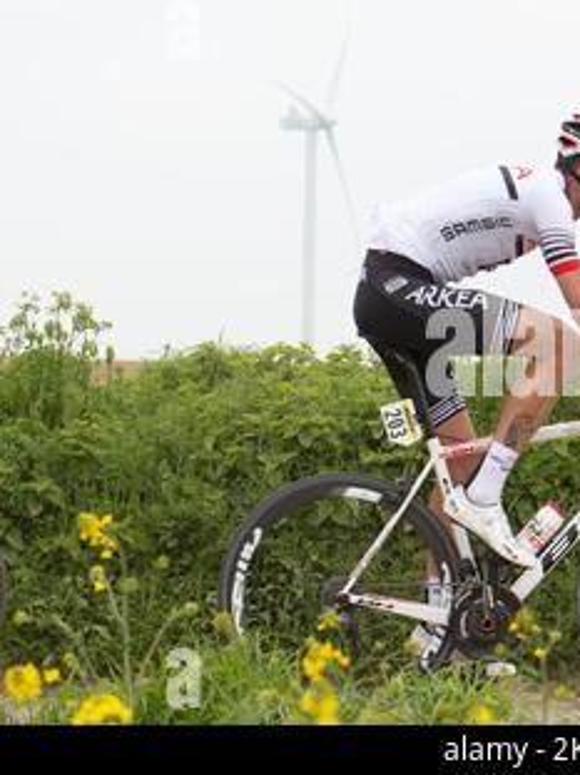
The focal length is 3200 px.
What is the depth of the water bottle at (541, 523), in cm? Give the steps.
Endpoints: (560, 505), (525, 544)
Actual size ≈ 23.5 cm
Size in pixels = √((560 - 525)² + (544 - 505)²) = 52 px
Distance from the camera = focal length × actual size / size in pixels = 3200 × 23.5 / 52 = 1446.2 cm
